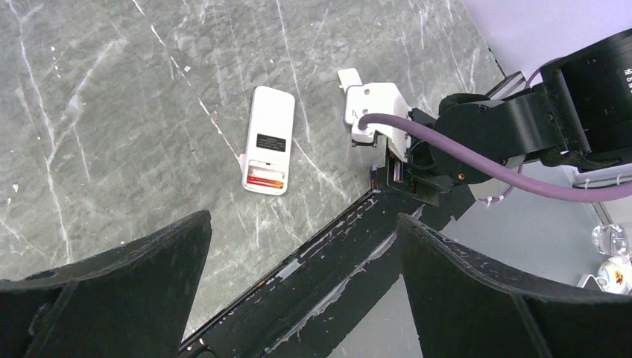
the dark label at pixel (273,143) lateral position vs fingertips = left: 4.7 cm
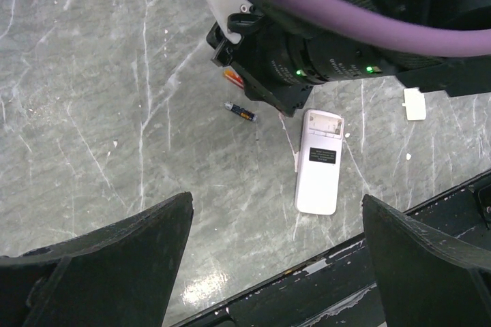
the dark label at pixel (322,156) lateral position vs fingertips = right: 4.8 cm
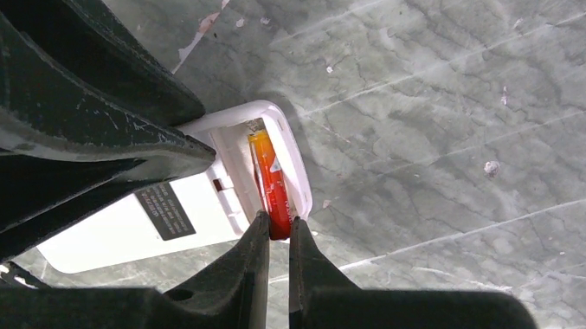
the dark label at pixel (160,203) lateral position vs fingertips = left: 5.1 cm
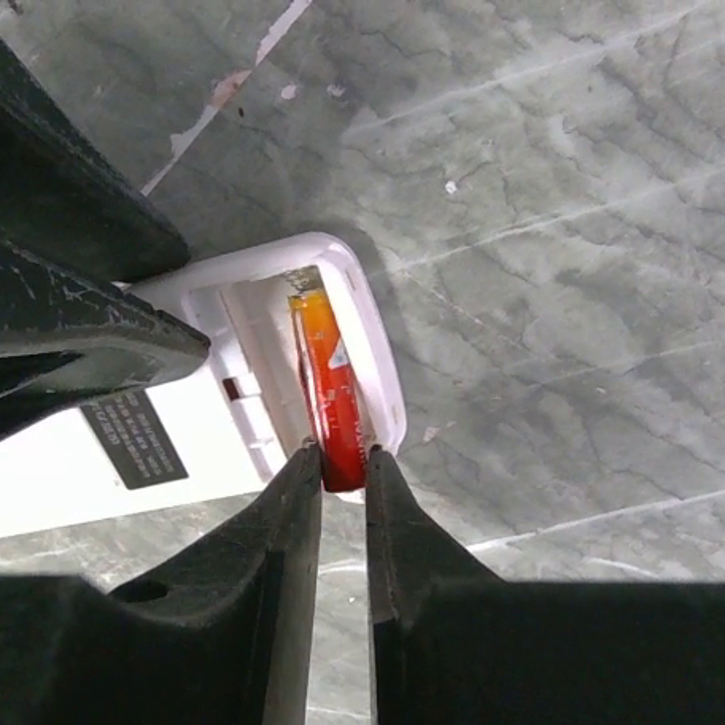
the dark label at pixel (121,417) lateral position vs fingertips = left: 5.0 cm
